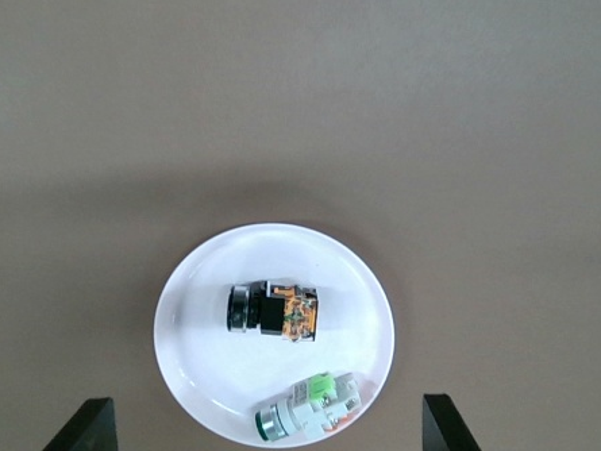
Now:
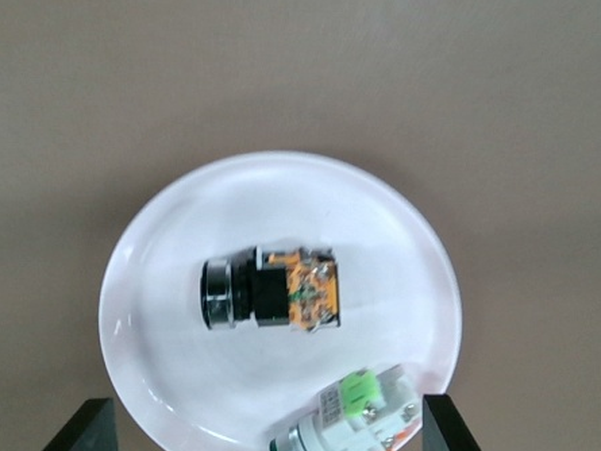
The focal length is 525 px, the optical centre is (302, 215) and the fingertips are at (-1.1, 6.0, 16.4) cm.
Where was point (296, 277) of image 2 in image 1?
[290, 305]
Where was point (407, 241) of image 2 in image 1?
[366, 290]
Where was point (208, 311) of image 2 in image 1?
[231, 319]
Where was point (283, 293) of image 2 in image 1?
[280, 314]
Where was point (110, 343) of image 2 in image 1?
[159, 332]
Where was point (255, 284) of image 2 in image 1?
[264, 306]
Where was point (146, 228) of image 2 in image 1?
[195, 259]
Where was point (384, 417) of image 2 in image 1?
[334, 405]
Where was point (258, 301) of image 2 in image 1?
[264, 317]
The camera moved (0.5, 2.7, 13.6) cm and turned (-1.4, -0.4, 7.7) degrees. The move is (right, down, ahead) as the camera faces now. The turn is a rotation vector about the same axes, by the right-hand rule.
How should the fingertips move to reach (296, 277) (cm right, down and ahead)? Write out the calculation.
In image 1: (290, 305)
Lens distortion: small
With the camera's turn undone = (290, 305) rotated by (1.4, 0.4, -7.7) degrees = (305, 292)
Shift in y = 292 - 277 = 15 px
Pixels from centre = 292 - 215 = 77 px
Depth = (focal length * move down - pixels from centre * move ahead) / shift = (525 * 2.7 - 77 * 13.6) / 15 = (1417.5 - 1047.2) / 15 = 370.3 / 15 = 24.7 cm
Right of the camera = (x - centre x) * depth / focal length = (296 - 302) * 24.7 / 525 = -0.3 cm
Down from the camera = (y - centre y) * depth / focal length = (277 - 215) * 24.7 / 525 = 2.9 cm
From the fingertips = (right, down, depth) - fingertips = (-0.3, 2.9, 24.7) - (-1.1, 6.0, 16.4) = (0.8, -3.1, 8.3) cm
Between the fingers? no
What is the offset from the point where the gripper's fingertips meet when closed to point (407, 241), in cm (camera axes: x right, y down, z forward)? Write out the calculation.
In image 1: (366, 290)
Lens distortion: small
With the camera's turn undone = (366, 290) rotated by (1.4, 0.4, -7.7) degrees = (378, 268)
Shift in x = 378 - 407 = -29 px
Pixels from centre = 378 - 302 = 76 px
Depth = (focal length * move right - pixels from centre * move ahead) / shift = (525 * 0.5 - 76 * 13.6) / (-29) = (262.5 - 1033.6) / (-29) = -771.1 / (-29) = 26.6 cm
Right of the camera = (x - centre x) * depth / focal length = (407 - 302) * 26.6 / 525 = 5.3 cm
Down from the camera = (y - centre y) * depth / focal length = (241 - 215) * 26.6 / 525 = 1.3 cm
From the fingertips = (right, down, depth) - fingertips = (5.3, 1.3, 26.6) - (-1.1, 6.0, 16.4) = (6.4, -4.7, 10.2) cm
Between the fingers? no
